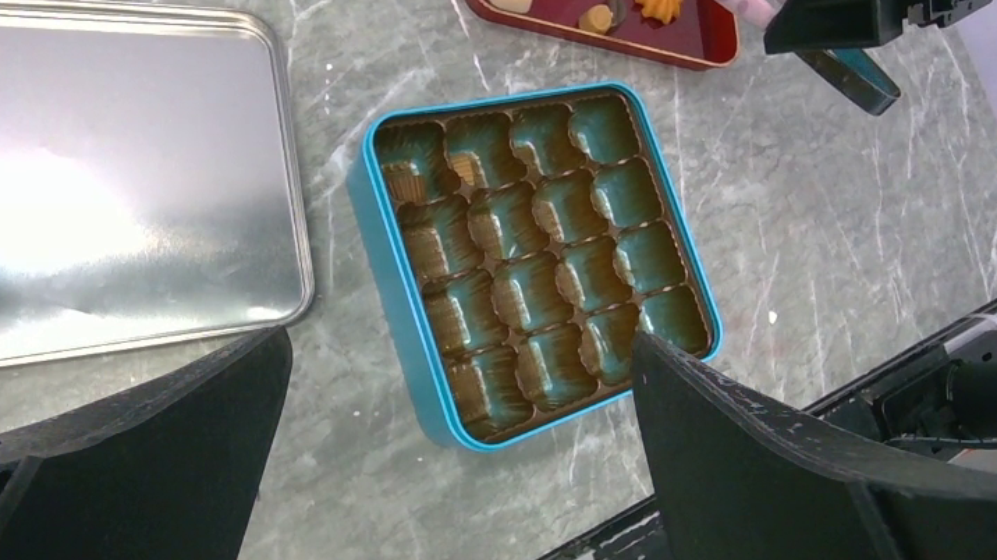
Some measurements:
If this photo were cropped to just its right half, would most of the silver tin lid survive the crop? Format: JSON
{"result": "no"}
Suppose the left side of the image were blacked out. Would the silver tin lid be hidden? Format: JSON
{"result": "yes"}
